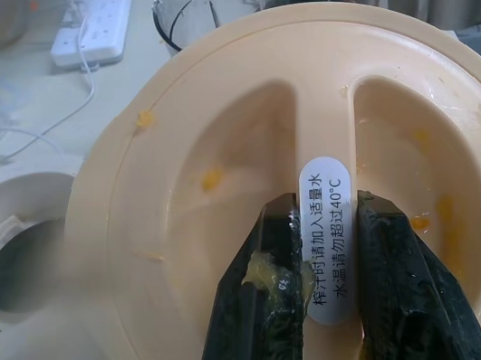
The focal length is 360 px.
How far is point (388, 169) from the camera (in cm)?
11.7
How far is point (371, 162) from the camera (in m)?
0.119
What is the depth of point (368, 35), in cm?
11.5
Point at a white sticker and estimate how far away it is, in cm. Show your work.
Pixel: (324, 179)
Endpoints: (323, 157), (332, 324)
Span in the image = sqrt((332 - 323)^2 + (324 - 157)^2) = 167 px
Real span ≈ 4.1 cm
Depth = focal length * real span / span in the image = 360 * 4.1 / 167 = 8.8 cm
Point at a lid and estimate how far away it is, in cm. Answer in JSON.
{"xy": [363, 86], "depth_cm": 10.9}
